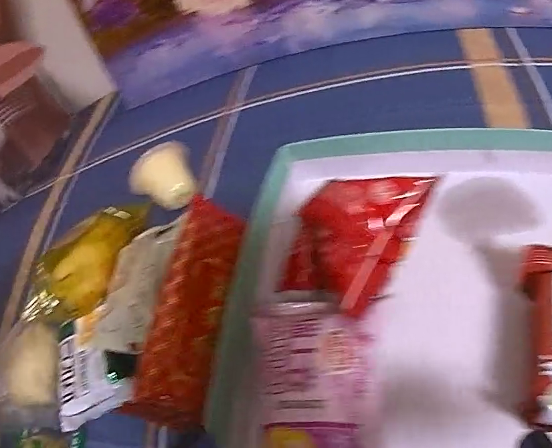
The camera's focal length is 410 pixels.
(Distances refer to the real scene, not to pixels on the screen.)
Could you work out the distance between point (219, 305) and point (393, 146)? Roughly is fine.
Answer:
13 centimeters
Point (219, 305) is how far from the camera? Roughly is fine.
Answer:
20 centimeters
Give the depth of point (457, 20) relative to the camera. Roughly is fine.
Answer:
31 centimeters
between point (7, 279) and point (393, 146) which is further from camera
Answer:
point (7, 279)
